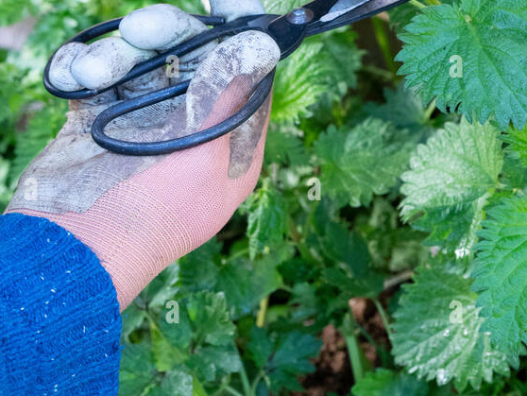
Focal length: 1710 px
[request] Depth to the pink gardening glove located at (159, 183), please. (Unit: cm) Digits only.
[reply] 74.9
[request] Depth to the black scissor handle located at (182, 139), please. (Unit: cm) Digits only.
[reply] 75.0
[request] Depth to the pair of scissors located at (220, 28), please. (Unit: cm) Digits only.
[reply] 79.5
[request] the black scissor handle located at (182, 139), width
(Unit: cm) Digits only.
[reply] 4.3
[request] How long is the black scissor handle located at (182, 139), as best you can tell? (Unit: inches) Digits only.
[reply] 3.2
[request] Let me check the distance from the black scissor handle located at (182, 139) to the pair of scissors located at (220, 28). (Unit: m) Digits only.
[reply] 0.067
